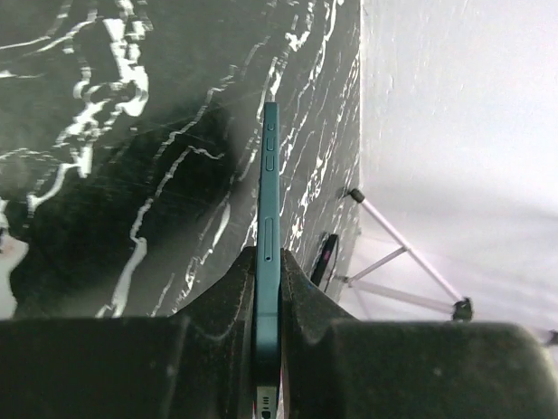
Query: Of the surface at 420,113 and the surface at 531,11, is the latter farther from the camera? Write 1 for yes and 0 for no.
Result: 0
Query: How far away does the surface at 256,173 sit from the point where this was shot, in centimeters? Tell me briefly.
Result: Around 23.8 cm.
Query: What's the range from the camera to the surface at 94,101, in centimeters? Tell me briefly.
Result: 10.8 cm or so.
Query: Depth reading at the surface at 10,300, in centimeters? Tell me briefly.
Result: Approximately 9.6 cm.
